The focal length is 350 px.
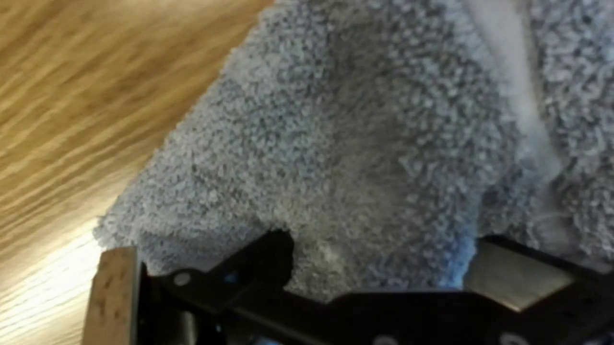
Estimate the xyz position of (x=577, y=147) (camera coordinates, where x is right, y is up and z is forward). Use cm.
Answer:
(8.0, 0.8, 10.4)

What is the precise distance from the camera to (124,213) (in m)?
0.141

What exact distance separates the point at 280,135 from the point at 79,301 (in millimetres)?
138

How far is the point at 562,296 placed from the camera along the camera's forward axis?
0.274 feet

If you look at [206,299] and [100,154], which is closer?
[206,299]

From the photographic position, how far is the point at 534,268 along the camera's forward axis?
104 millimetres

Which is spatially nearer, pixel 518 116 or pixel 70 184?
pixel 518 116

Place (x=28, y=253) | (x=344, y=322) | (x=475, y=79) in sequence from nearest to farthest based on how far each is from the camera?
1. (x=344, y=322)
2. (x=475, y=79)
3. (x=28, y=253)

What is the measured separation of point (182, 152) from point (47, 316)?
131 millimetres

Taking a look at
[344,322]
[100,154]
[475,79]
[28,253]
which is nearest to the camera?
[344,322]

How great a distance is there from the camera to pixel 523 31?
0.316ft

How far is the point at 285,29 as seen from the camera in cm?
10.6

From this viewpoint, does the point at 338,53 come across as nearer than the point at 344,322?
No

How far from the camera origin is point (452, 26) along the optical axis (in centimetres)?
9.6

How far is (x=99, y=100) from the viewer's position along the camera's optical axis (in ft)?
0.394

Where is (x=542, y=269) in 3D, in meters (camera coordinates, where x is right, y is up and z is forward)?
(0.068, -0.028, 0.102)

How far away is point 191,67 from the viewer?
11.2 centimetres

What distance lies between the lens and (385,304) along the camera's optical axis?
0.281ft

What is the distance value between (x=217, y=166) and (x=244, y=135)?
0.016m

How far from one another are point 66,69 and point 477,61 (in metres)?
0.127

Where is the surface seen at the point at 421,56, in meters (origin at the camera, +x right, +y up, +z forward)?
(0.032, 0.033, 0.099)

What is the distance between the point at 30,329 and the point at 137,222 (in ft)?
0.362

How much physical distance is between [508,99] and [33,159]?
0.548 ft
